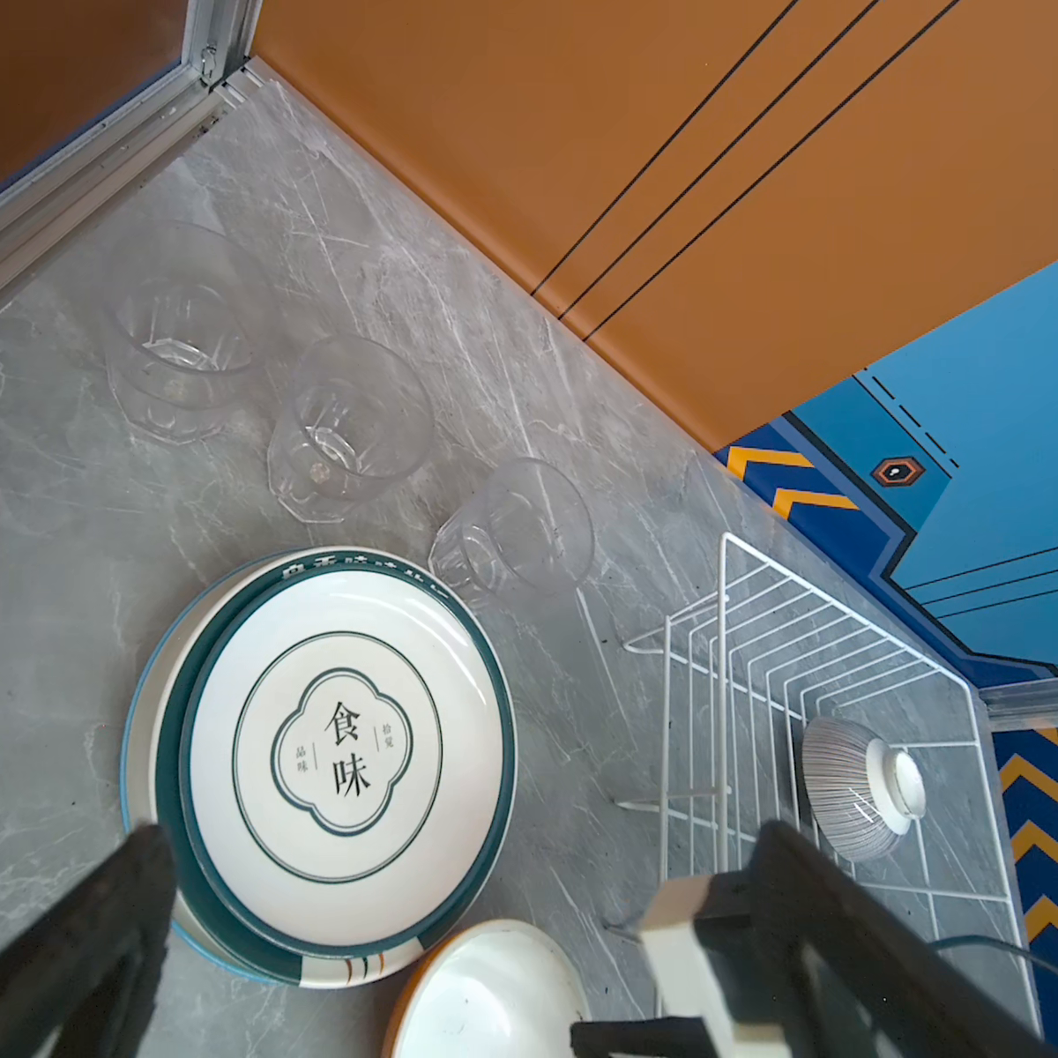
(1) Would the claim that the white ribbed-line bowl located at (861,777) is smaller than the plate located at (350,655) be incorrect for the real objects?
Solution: no
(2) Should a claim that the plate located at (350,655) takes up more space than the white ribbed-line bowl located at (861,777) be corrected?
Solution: no
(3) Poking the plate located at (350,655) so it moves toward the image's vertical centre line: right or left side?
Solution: left
